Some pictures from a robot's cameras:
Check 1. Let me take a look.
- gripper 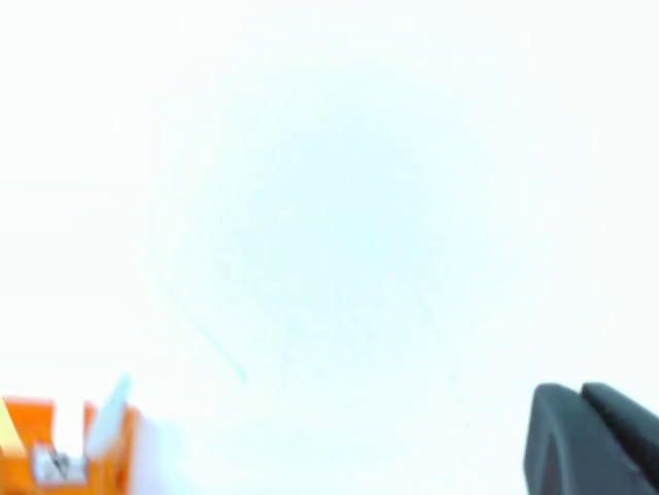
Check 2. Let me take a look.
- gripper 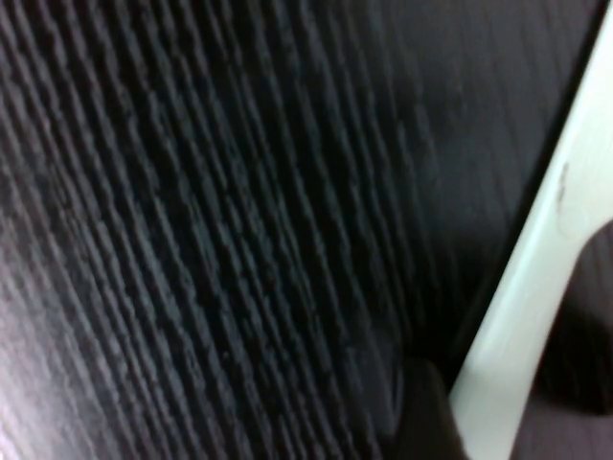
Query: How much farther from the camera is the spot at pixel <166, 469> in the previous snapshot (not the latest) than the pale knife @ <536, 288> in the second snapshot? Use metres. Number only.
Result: 0.380
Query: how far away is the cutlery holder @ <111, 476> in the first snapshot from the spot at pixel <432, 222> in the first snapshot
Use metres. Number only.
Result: 0.309
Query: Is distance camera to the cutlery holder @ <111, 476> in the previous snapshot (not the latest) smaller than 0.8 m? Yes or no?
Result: Yes.
